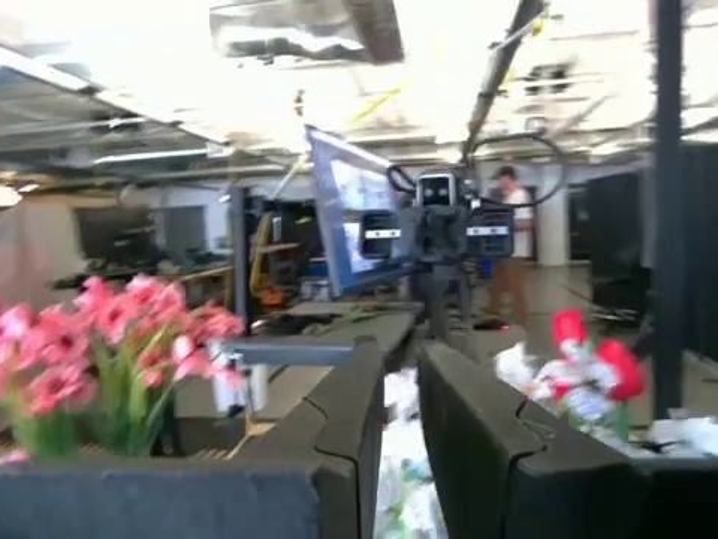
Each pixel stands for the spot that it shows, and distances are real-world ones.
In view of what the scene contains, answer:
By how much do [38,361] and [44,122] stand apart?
5.914 meters

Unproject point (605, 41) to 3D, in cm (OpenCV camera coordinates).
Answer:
(223.5, -207.2, 438.8)

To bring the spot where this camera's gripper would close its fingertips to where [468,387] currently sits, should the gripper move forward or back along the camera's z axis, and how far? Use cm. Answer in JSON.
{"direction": "back", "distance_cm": 3.0}

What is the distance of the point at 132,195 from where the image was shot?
5.241 meters

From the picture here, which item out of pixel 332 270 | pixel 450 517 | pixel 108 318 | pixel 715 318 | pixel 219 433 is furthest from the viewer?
pixel 715 318

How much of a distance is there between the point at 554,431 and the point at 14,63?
3.929m

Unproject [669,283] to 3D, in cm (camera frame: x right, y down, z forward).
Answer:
(48.4, 2.2, 75.1)

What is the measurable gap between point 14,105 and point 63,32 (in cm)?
202.4

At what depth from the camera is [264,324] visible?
135.2 cm

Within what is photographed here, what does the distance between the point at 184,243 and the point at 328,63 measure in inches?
95.21

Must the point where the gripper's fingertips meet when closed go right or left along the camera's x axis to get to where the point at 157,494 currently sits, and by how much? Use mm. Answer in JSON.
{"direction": "left", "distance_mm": 24}

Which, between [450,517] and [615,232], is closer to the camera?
[450,517]

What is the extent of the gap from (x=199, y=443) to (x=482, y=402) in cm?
303.8

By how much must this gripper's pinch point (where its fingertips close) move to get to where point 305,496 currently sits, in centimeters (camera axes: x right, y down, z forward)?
(-1.4, -0.4, -7.5)

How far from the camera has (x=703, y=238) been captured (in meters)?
3.686

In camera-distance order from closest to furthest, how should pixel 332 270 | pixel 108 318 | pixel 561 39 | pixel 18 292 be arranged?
pixel 108 318
pixel 332 270
pixel 561 39
pixel 18 292

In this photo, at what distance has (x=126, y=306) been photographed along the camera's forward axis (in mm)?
435

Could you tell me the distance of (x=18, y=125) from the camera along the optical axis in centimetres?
505.6

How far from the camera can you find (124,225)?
13.389 ft

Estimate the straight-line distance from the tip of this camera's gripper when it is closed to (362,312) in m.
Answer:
1.405

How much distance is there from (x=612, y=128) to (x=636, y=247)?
126.8 centimetres

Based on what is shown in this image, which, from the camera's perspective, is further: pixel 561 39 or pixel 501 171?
pixel 501 171

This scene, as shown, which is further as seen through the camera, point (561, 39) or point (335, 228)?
point (561, 39)

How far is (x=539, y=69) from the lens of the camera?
15.060ft

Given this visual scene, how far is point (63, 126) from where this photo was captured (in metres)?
5.141

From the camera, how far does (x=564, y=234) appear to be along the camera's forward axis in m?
5.369

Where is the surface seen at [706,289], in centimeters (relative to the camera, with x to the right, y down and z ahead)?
(268.8, 15.6, 371.8)
